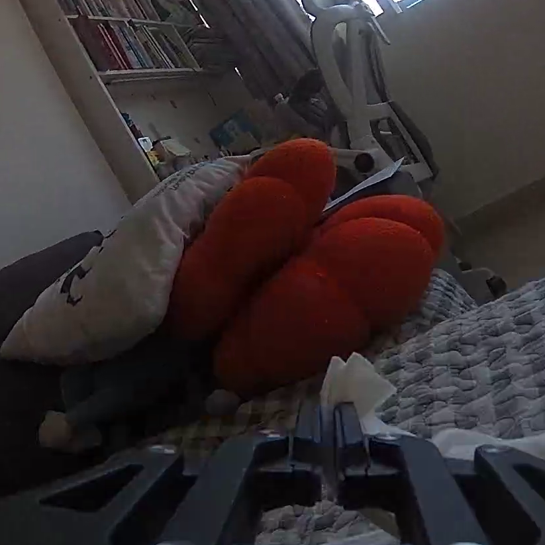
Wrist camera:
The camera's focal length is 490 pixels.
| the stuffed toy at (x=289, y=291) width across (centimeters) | 31.2 |
